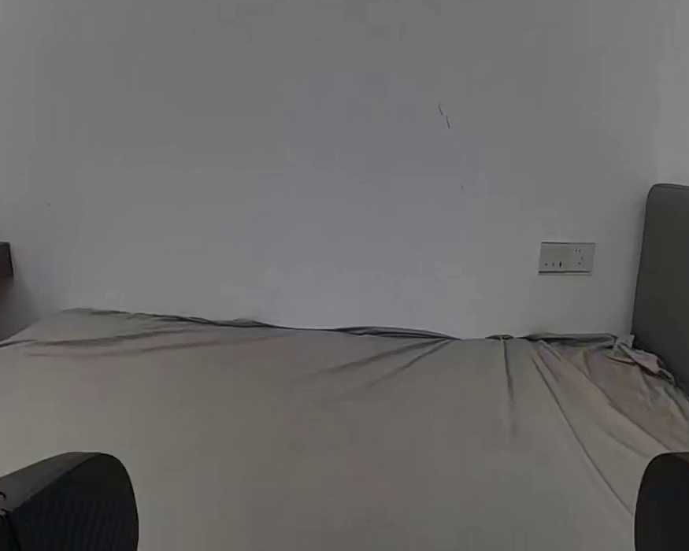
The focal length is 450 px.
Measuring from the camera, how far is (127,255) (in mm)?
1404

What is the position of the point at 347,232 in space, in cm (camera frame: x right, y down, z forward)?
(0.8, -12.4, 129.4)

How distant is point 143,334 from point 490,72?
4.191 feet

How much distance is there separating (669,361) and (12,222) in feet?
7.378

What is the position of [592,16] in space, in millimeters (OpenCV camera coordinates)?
(719, -761, 1031)

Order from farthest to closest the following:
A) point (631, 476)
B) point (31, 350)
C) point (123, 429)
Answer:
1. point (31, 350)
2. point (123, 429)
3. point (631, 476)

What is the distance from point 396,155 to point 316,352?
59.2 cm

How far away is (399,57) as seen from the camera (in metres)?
1.143

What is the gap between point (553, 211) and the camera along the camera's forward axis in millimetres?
1203

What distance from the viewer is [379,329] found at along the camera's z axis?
1.361 meters

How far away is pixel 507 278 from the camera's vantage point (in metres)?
1.274

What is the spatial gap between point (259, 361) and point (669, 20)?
1559mm

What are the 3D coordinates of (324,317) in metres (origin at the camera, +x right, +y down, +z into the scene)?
(-0.064, 0.130, 1.375)

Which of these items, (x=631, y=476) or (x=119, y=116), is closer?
(x=631, y=476)

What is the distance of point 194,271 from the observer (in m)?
1.388

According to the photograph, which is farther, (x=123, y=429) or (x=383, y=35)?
(x=383, y=35)

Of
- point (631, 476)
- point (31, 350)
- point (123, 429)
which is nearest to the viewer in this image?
point (631, 476)

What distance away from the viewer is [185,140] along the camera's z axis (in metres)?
1.276

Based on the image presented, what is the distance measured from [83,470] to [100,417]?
0.953 metres

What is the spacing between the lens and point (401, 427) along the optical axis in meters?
0.879

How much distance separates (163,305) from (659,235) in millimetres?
1559

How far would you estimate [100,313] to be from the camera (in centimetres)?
143.3

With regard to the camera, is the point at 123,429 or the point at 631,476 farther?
the point at 123,429
